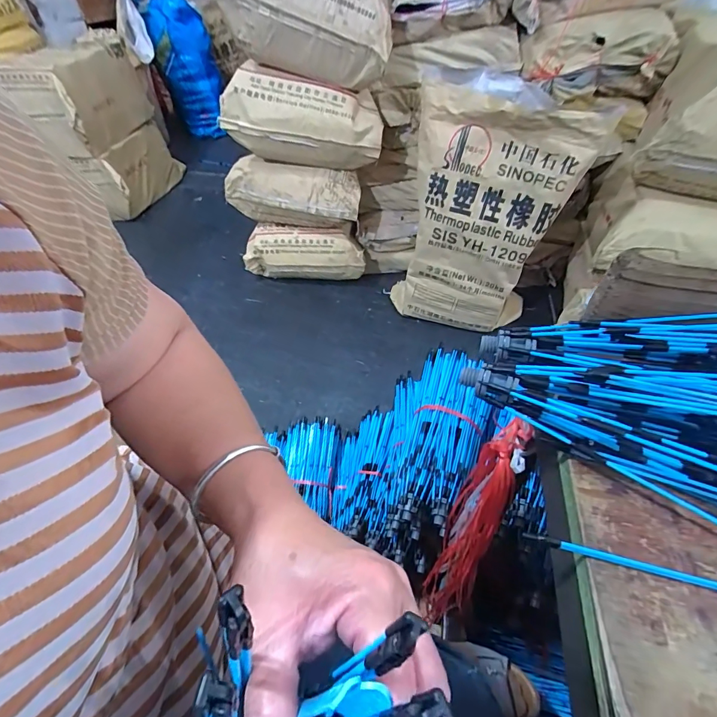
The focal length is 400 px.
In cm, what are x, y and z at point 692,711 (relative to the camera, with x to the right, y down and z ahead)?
(14.3, 15.1, 17.3)

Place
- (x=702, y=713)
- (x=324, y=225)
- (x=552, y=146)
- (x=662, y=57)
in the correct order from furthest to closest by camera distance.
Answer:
(x=324, y=225) → (x=662, y=57) → (x=552, y=146) → (x=702, y=713)

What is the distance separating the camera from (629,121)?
4.107 ft

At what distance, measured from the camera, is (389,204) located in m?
1.639

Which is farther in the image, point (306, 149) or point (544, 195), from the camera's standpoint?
point (306, 149)

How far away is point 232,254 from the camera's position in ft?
6.412

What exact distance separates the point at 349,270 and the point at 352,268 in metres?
0.022

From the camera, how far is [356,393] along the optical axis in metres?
1.332

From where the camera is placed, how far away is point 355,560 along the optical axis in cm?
17.1

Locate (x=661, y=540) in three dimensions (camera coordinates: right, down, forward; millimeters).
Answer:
(166, 100, 222)

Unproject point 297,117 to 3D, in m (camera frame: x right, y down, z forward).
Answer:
(-0.205, -0.806, 1.349)

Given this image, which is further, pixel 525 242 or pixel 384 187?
pixel 384 187

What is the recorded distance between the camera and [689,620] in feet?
0.643

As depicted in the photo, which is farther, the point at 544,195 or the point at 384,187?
the point at 384,187

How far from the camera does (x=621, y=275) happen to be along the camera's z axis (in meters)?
0.273

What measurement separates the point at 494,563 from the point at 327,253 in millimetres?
1304

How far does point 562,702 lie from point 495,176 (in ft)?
3.855

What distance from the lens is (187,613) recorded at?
0.868 ft

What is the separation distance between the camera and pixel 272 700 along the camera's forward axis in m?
0.144

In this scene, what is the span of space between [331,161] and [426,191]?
16.59 inches

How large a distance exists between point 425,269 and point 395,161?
460 mm

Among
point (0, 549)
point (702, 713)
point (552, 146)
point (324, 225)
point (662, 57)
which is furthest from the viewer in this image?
point (324, 225)

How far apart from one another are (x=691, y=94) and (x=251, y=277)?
5.295 feet
